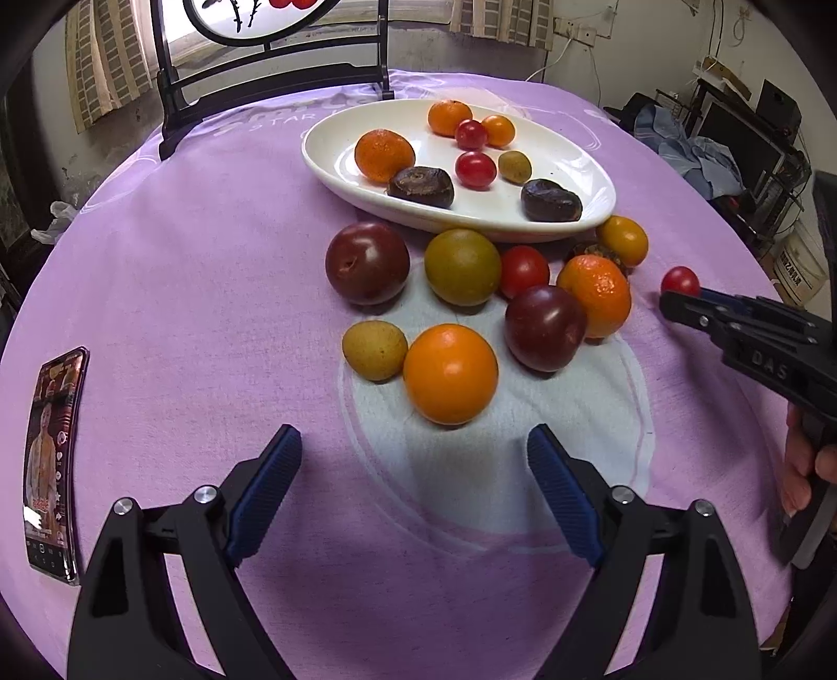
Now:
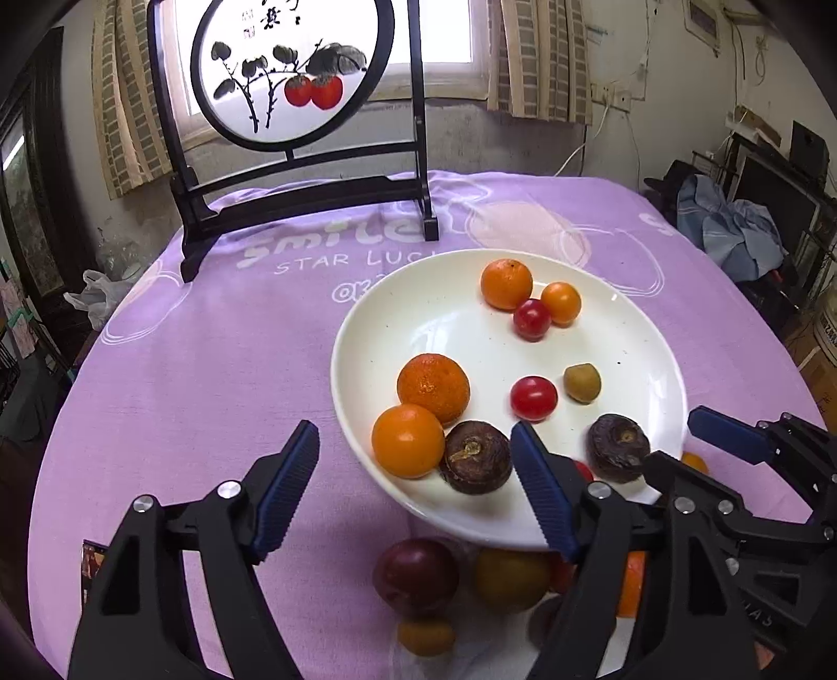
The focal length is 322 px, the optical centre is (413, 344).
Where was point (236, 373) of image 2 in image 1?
[213, 187]
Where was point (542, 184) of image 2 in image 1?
[493, 81]
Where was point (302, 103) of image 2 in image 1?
[283, 5]
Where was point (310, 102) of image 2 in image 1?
[290, 5]
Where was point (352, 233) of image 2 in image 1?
[318, 105]
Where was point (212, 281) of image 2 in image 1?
[190, 148]
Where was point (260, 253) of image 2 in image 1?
[235, 125]
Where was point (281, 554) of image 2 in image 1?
[238, 286]
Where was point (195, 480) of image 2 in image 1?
[165, 259]
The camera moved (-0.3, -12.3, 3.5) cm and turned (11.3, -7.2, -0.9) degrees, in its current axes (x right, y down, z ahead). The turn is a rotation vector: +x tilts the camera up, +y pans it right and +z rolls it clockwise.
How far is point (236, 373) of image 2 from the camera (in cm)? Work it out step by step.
Same point in image 1: (213, 187)
Lens distortion: too large to triangulate
Depth by eye ≈ 24.1 cm
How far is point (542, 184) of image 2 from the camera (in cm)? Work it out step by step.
Same point in image 1: (493, 81)
Lens distortion: too large to triangulate
Depth by eye ≈ 46.7 cm
